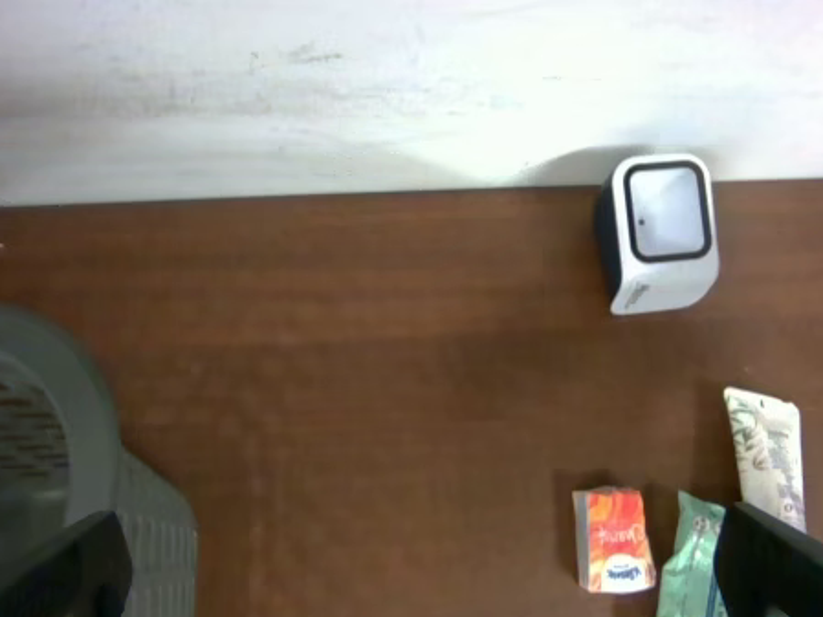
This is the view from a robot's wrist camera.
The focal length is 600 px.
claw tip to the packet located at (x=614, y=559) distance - 41.7 centimetres
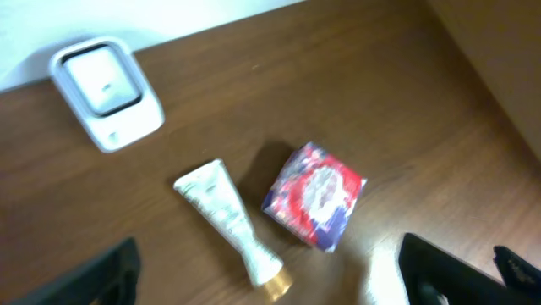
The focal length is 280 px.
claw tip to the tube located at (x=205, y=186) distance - 32.2 centimetres
